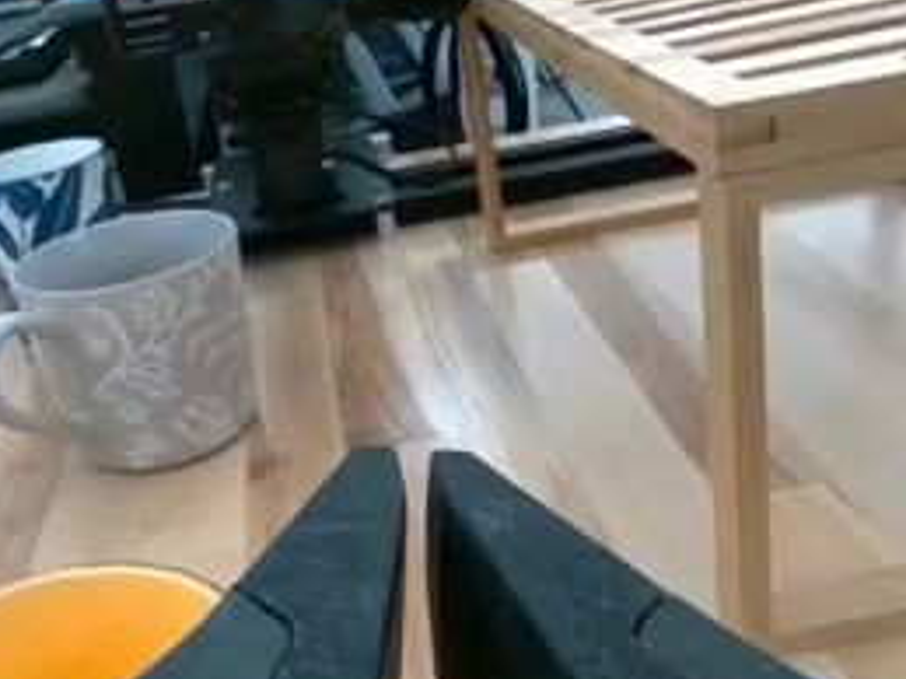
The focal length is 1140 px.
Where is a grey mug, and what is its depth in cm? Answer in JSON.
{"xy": [127, 292], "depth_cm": 46.6}
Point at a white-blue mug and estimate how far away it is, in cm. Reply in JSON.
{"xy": [40, 190], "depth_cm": 62.3}
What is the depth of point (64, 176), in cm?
62.8
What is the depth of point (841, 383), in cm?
47.9
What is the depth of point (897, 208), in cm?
64.8
